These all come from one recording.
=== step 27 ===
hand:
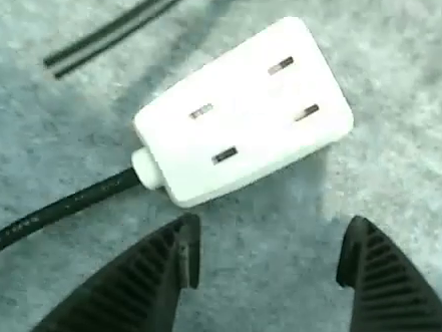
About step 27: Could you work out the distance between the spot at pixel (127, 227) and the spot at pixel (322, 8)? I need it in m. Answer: Just about 0.088 metres.
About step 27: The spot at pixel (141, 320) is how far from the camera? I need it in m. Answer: Close to 0.091 metres.
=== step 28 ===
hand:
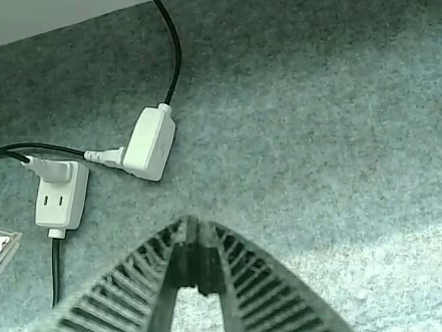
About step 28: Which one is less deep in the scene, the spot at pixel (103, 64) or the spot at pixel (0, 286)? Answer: the spot at pixel (0, 286)
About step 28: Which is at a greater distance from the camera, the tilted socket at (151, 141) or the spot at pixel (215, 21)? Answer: I think the spot at pixel (215, 21).
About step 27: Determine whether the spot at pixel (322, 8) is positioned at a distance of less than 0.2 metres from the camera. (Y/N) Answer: Y
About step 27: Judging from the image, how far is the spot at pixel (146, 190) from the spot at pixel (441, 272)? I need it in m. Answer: Straight line: 0.100 metres.
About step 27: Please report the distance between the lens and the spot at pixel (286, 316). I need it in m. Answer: Roughly 0.159 metres from the viewpoint.
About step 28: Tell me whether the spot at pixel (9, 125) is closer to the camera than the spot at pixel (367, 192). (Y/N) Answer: N
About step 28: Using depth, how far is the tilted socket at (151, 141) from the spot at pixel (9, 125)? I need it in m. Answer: It comes to 0.144 metres.
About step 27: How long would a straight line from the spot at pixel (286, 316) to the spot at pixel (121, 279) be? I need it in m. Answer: ~0.077 metres
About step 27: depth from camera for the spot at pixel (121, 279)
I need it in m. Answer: Its depth is about 0.102 metres.
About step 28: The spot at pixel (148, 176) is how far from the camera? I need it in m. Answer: That's 0.333 metres.
